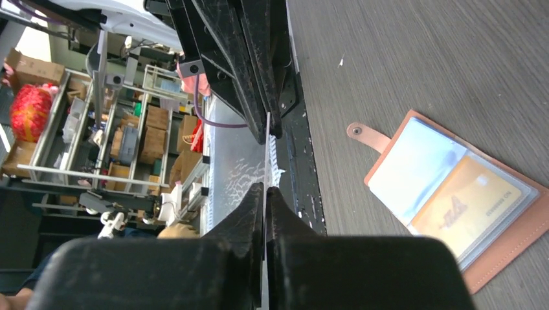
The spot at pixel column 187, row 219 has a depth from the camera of 40.6 in.
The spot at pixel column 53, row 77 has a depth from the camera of 143.3 in.
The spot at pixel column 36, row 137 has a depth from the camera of 132.5 in.
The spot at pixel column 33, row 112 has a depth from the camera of 131.1 in.
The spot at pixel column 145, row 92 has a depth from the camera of 173.2 in.
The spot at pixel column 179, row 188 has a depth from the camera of 44.8 in.
